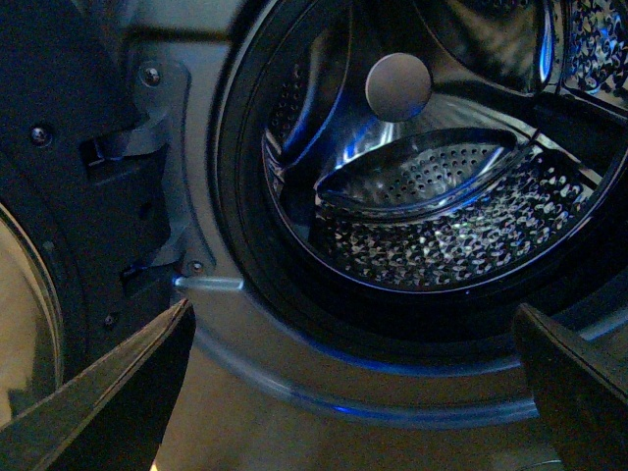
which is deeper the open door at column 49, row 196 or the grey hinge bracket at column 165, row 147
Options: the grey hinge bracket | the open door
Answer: the grey hinge bracket
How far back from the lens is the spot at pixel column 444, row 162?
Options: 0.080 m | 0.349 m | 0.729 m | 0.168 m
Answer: 0.729 m
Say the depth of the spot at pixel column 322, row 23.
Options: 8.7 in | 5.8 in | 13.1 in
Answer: 8.7 in
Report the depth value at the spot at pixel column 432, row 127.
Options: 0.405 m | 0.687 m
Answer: 0.687 m
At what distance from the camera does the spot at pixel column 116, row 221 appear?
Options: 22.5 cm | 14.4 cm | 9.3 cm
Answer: 22.5 cm
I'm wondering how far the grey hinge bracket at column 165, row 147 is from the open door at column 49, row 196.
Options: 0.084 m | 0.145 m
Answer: 0.084 m
